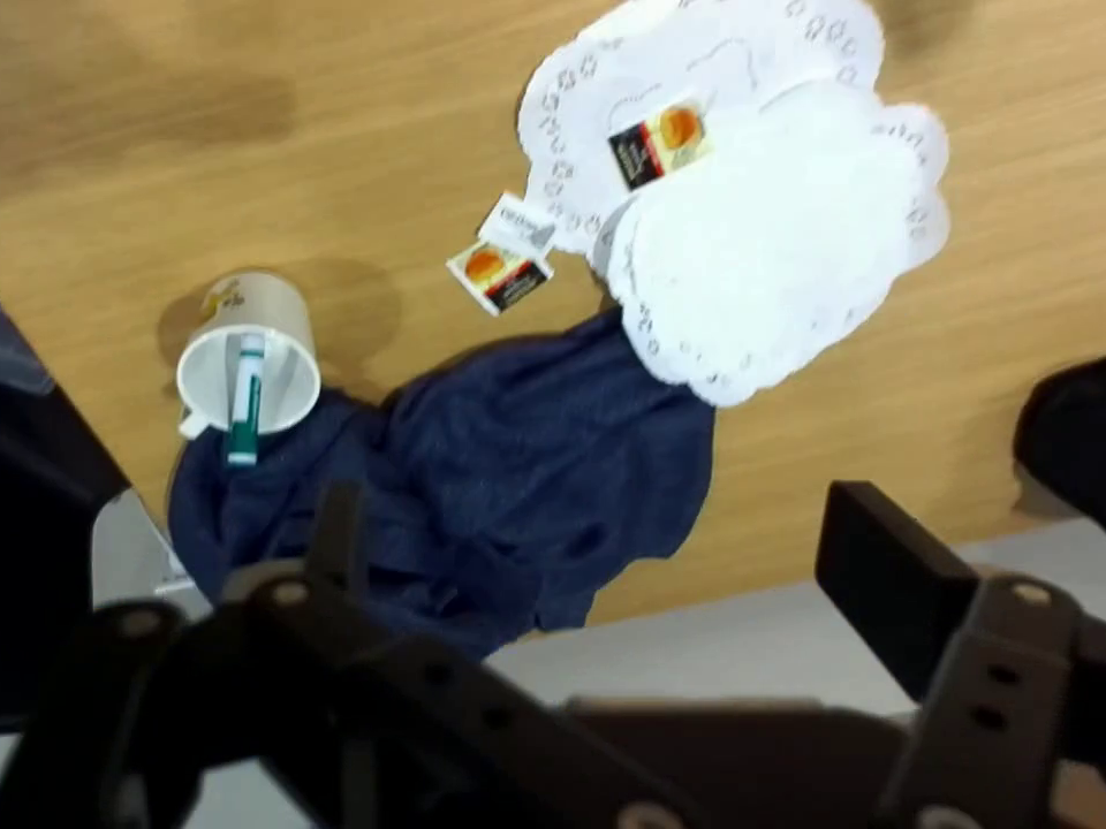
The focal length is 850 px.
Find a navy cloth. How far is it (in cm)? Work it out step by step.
Location: (530, 462)
Edge pixels: (416, 380), (490, 651)
Apparent size = √((490 - 416)² + (651 - 380)²) = 281 px
Actual size ≈ 24.9 cm
Depth = focal length · actual size / apparent size = 850 · 24.9 / 281 = 75.3 cm
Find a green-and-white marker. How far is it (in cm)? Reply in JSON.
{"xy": [254, 343], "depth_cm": 60.5}
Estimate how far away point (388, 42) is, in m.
0.520
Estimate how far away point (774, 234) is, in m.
0.630
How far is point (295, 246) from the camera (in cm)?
60.7
